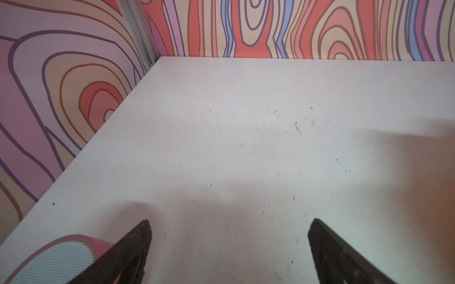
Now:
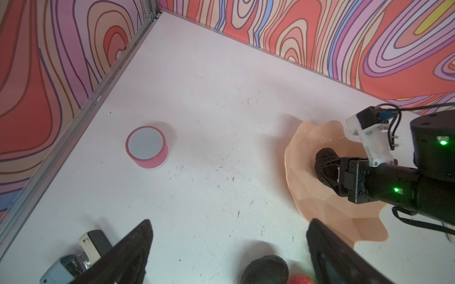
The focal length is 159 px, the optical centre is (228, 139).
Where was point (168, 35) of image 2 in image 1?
[165, 76]
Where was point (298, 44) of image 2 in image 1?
[346, 32]
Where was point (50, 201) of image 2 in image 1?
out of view
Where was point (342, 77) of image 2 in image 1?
[441, 54]
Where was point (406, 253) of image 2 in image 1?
out of view
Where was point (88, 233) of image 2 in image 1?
out of view
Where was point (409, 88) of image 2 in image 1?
out of view
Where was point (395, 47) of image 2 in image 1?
out of view
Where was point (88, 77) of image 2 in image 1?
[53, 152]
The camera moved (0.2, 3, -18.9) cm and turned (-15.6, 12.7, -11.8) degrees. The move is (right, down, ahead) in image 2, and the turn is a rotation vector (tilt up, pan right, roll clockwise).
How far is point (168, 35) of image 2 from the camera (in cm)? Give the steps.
In image 1: (165, 76)
Lens distortion: small, but non-square pixels can throw off triangulation
Estimated depth ≈ 45.1 cm
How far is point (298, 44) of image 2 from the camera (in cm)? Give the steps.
In image 1: (346, 32)
Lens distortion: small, but non-square pixels can throw off triangulation
Estimated depth ≈ 52.8 cm
